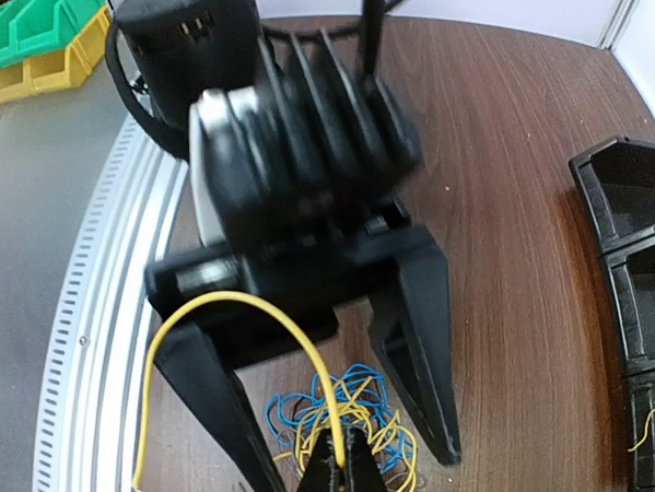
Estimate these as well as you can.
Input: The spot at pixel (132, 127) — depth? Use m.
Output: 0.445 m
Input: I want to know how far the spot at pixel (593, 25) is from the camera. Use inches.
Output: 20.8 in
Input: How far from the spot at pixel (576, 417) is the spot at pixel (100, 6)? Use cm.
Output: 90.4 cm
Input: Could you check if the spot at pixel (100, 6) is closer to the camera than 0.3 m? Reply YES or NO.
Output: NO
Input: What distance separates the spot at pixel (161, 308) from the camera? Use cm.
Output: 11.7 cm
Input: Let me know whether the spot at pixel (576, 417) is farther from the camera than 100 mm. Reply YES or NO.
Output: YES
